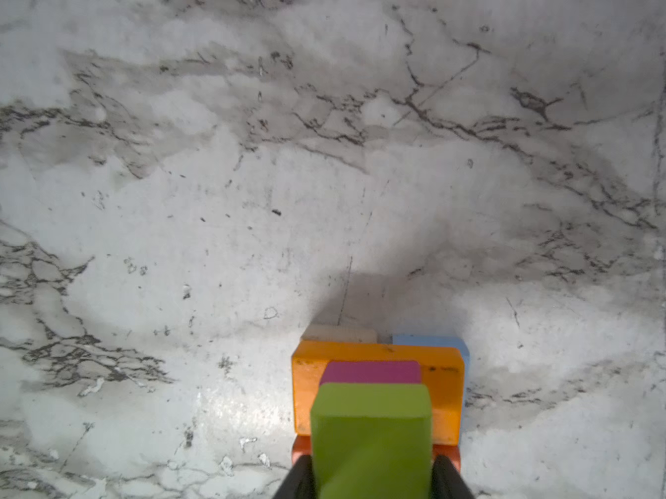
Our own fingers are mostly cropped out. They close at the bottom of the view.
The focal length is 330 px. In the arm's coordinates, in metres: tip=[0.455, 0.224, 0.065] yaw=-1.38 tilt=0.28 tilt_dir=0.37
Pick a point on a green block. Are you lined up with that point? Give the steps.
Green block: at (370, 422)
Spot straight below the gripper: (371, 476)
Error right in the picture ≈ 0.000 m
Error up in the picture ≈ 0.022 m
Picture right, in the arm's axes = (cos(yaw), sin(yaw)) = (cos(-1.38), sin(-1.38)) = (0.190, -0.982)
Picture up, in the arm's axes = (-sin(yaw), cos(yaw)) = (0.982, 0.190)
Move = error right * picture right + error up * picture up = 0.000 * (0.190, -0.982) + 0.022 * (0.982, 0.190) = (0.022, 0.004) m
Target = tip + move = (0.455, 0.224) + (0.022, 0.004) = (0.477, 0.228) m
Distance to move = sqrt(0.022^2 + 0.004^2) = 0.022 m
Lined up (within 0.02 m)? 0.022 >= 0.02, so no
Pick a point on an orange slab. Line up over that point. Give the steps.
Orange slab: at (440, 360)
Spot straight below the gripper: (371, 476)
Error right in the picture ≈ 0.022 m
Error up in the picture ≈ 0.023 m
Picture right, in the arm's axes = (cos(yaw), sin(yaw)) = (cos(-1.38), sin(-1.38)) = (0.190, -0.982)
Picture up, in the arm's axes = (-sin(yaw), cos(yaw)) = (0.982, 0.190)
Move = error right * picture right + error up * picture up = 0.022 * (0.190, -0.982) + 0.023 * (0.982, 0.190) = (0.027, -0.017) m
Target = tip + move = (0.455, 0.224) + (0.027, -0.017) = (0.482, 0.207) m
Distance to move = sqrt(0.027^2 + (-0.017)^2) = 0.032 m
Lined up to begin with (within 0.02 m)? 0.032 >= 0.02, so no
